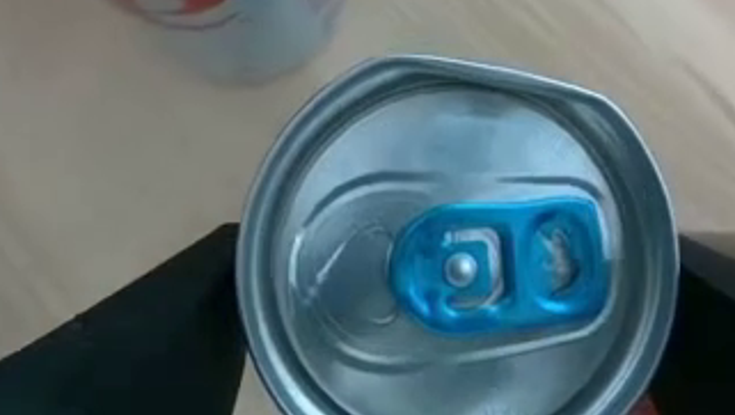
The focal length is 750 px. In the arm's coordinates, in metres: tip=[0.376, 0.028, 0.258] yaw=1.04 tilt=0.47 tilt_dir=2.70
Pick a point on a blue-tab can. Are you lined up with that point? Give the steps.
Blue-tab can: at (454, 267)
Spot straight below the gripper: (461, 264)
Offset right in the image ~ -0.002 m
Offset up in the image ~ 0.001 m
Image right, in the arm's axes = (cos(yaw), sin(yaw)) = (cos(1.04), sin(1.04)) = (0.506, 0.862)
Image up, in the arm's axes = (-sin(yaw), cos(yaw)) = (-0.862, 0.506)
Move = offset right * image right + offset up * image up = -0.002 * (0.506, 0.862) + 0.001 * (-0.862, 0.506) = (-0.002, -0.001) m
Target = tip + move = (0.376, 0.028) + (-0.002, -0.001) = (0.374, 0.027) m
Length of the move = sqrt((-0.002)**2 + (-0.001)**2) = 0.002 m
Lined up (within 0.02 m)? 0.002 < 0.02, so yes
